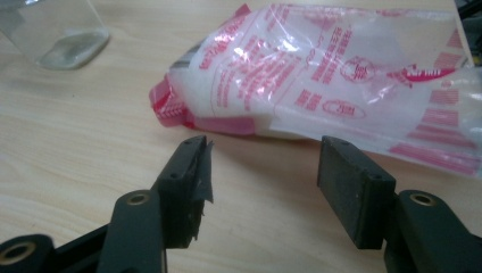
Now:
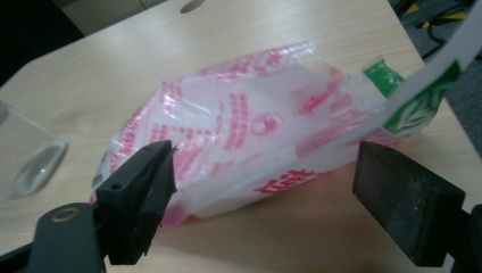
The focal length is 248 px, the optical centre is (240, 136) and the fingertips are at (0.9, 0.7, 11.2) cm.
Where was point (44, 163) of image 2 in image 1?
[87, 45]
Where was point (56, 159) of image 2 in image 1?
[98, 46]
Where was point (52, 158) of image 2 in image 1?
[95, 44]
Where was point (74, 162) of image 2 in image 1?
[118, 53]
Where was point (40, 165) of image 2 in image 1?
[81, 46]
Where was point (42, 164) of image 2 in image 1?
[84, 45]
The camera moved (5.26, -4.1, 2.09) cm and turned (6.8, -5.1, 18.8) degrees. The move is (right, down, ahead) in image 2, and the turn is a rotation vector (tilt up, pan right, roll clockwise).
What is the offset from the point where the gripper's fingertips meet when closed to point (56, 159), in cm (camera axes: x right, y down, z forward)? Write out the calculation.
Match in image 1: (98, 46)
Lens distortion: small
Corrected for the turn = (98, 46) rotated by (-6.8, 5.1, -18.8) degrees = (114, 124)
Shift in x = 114 − 56 = 58 px
Pixels from centre = 114 − 240 = -126 px
Depth = (focal length × move right − pixels from centre × move ahead) ÷ shift = (248 × 5.26 − (-126) × 2.09) ÷ 58 = (1304.48 − (-263.34)) ÷ 58 = 1567.82 ÷ 58 = 27.0 cm
Right of the camera ≈ -20.3 cm
Down from the camera ≈ 2.6 cm
From the fingertips = (right, down, depth) − fingertips = (-20.3, 2.6, 27.0) − (0.9, 0.7, 11.2) = (-21.2, 1.9, 15.8) cm
Between the fingers? no
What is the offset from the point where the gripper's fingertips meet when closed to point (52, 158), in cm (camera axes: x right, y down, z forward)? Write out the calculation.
Match in image 1: (95, 44)
Lens distortion: small
Corrected for the turn = (95, 44) rotated by (-6.8, 5.1, -18.8) degrees = (111, 123)
Shift in x = 111 − 52 = 59 px
Pixels from centre = 111 − 240 = -129 px
Depth = (focal length × move right − pixels from centre × move ahead) ÷ shift = (248 × 5.26 − (-129) × 2.09) ÷ 59 = (1304.48 − (-269.61)) ÷ 59 = 1574.09 ÷ 59 = 26.7 cm
Right of the camera ≈ -20.5 cm
Down from the camera ≈ 2.4 cm
From the fingertips = (right, down, depth) − fingertips = (-20.5, 2.4, 26.7) − (0.9, 0.7, 11.2) = (-21.4, 1.7, 15.5) cm
Between the fingers? no
